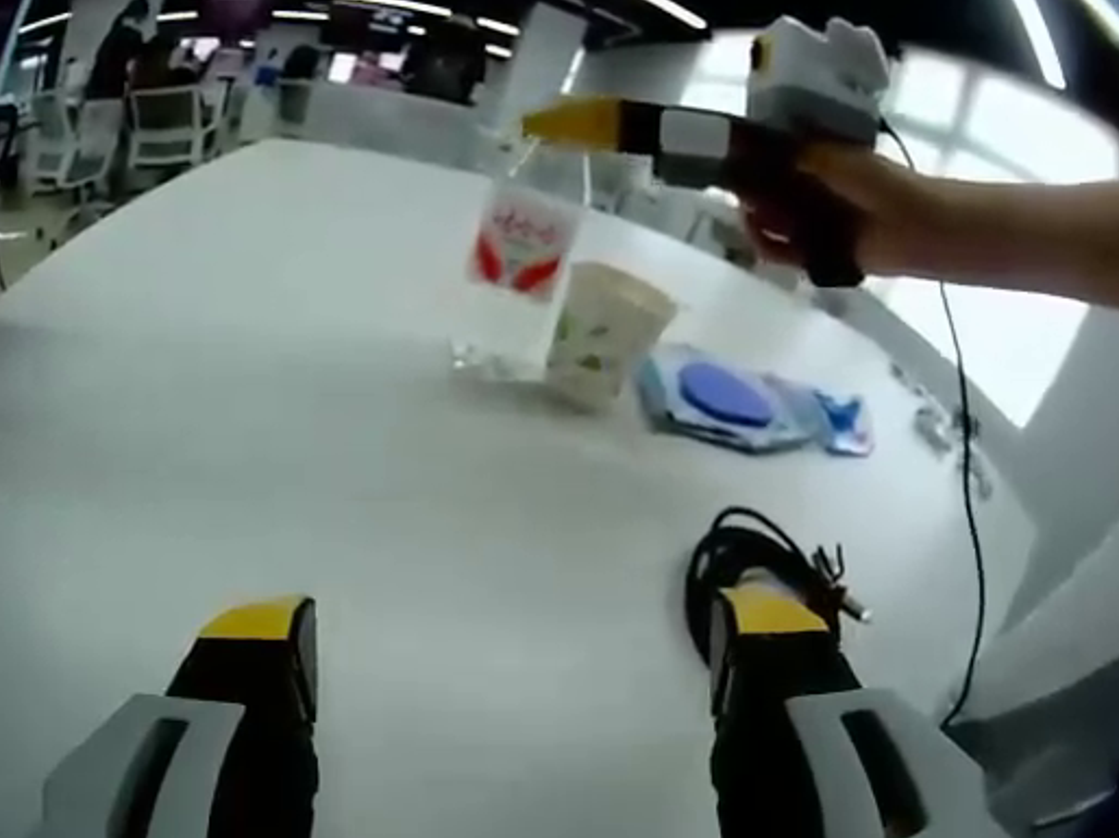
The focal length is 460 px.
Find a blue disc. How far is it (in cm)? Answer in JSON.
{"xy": [710, 390], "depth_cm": 36.2}
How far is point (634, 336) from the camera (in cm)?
25.6
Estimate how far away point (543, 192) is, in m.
0.22
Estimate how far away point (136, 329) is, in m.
0.22
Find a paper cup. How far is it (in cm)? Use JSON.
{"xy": [615, 314], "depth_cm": 24.9}
